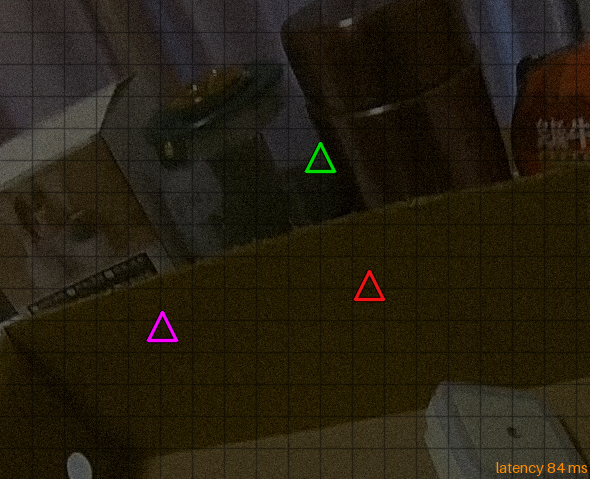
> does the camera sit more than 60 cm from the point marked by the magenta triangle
No
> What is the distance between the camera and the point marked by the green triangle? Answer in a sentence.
That's 45.1 cm.
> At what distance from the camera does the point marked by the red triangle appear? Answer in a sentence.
It's roughly 31.5 cm from the lens.
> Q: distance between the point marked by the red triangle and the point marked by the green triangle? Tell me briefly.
Around 15.6 cm, point to point.
